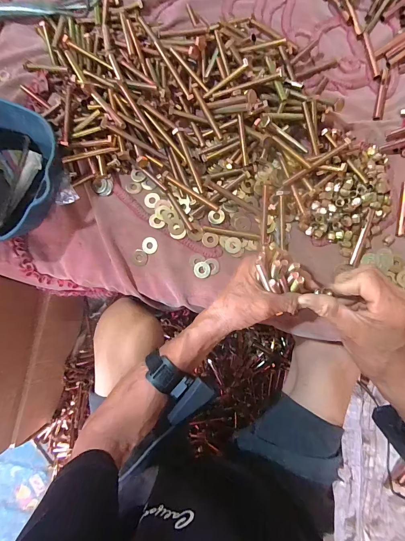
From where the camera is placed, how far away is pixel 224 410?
2.281 feet

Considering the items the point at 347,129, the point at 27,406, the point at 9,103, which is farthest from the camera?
the point at 27,406

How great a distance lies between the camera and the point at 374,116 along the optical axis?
45.7 cm

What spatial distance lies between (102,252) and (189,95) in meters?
0.278

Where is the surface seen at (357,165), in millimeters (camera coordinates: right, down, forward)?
(230, -156, 429)

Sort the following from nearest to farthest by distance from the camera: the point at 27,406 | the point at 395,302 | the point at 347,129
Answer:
the point at 395,302 < the point at 347,129 < the point at 27,406

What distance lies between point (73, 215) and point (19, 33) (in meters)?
0.355

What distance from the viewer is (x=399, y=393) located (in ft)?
0.928

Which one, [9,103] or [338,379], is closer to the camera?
[9,103]

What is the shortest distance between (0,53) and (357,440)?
1202 millimetres

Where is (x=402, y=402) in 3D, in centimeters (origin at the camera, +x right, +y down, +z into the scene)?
(19.7, 13.0, 28.4)

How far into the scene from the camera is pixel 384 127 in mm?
452

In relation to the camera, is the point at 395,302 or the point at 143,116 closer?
the point at 395,302

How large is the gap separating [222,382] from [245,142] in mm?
529

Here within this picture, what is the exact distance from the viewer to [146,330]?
0.419 meters

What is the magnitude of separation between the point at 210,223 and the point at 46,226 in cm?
25.0

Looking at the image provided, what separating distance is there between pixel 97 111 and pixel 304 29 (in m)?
0.372

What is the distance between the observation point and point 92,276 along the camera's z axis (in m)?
0.441

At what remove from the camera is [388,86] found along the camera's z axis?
18.51 inches

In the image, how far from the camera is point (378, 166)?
0.434m

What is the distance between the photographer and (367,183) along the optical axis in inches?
16.49

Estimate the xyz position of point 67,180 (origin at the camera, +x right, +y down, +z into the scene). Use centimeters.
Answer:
(-20.7, -13.8, 44.2)

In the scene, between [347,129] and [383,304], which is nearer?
[383,304]
